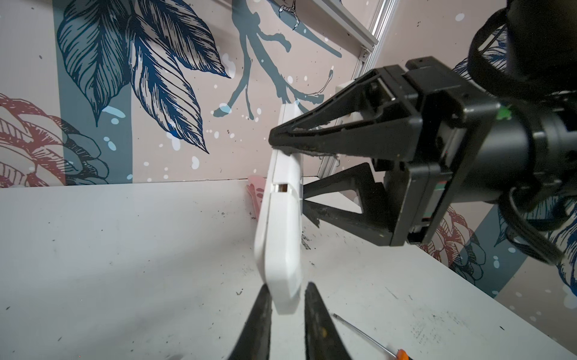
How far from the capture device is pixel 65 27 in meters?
0.275

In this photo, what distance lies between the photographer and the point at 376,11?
0.589 m

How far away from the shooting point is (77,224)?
0.252 metres

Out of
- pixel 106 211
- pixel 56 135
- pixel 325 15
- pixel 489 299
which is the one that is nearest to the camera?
pixel 106 211

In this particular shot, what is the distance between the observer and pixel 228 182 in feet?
1.542

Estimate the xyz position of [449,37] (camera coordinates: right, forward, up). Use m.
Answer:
(0.389, 0.484, 0.310)

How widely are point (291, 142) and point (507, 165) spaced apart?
0.111 metres

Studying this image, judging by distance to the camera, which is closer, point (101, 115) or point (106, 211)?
point (106, 211)

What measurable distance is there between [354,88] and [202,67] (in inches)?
14.59

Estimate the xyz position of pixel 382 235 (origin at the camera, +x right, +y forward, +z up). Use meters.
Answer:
(0.064, 0.136, -0.038)

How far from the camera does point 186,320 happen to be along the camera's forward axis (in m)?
0.197

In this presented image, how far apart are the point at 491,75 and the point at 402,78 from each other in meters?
0.072

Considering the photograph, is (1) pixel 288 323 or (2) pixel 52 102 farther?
(2) pixel 52 102

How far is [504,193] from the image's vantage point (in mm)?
108

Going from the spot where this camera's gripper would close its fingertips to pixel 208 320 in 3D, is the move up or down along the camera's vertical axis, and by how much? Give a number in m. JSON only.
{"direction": "down", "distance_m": 0.085}

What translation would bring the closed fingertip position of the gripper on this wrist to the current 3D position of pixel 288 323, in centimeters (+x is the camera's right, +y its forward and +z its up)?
(0.2, 13.1, -10.3)

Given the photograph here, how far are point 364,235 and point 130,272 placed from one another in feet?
0.805

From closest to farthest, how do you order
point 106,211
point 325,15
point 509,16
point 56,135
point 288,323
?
point 509,16, point 288,323, point 106,211, point 56,135, point 325,15

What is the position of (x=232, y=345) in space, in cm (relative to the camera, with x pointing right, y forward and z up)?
(-5.2, 19.0, -15.0)

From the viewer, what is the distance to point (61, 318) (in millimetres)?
170

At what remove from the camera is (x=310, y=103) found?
59.9cm

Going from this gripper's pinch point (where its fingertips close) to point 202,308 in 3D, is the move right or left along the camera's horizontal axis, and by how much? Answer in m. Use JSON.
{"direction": "left", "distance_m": 0.088}

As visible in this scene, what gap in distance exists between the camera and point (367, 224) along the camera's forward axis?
0.138 meters

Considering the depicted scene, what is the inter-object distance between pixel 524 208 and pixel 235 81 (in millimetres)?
464

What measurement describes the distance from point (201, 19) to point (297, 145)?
15.15 inches

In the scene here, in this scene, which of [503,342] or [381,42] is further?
[381,42]

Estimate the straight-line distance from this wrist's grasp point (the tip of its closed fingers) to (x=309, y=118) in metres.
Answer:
0.094
